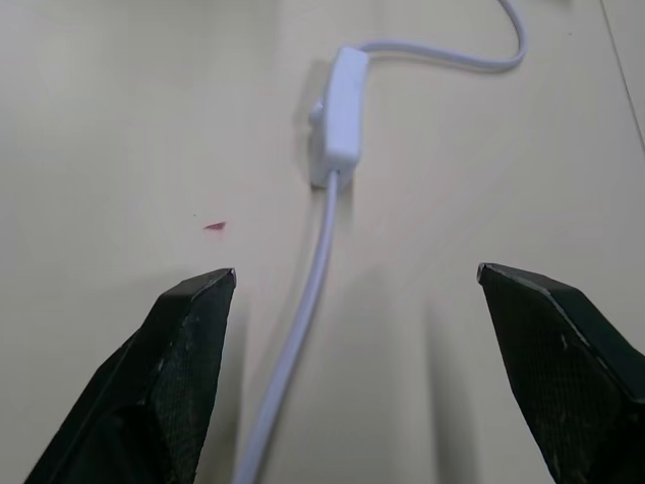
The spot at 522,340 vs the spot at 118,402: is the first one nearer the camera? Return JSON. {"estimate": false}
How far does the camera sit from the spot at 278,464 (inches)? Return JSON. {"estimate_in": 4.7}
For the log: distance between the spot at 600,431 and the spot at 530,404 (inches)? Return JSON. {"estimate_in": 0.7}
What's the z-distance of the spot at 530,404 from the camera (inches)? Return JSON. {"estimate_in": 3.1}
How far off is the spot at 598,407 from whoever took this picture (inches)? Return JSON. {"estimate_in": 2.4}
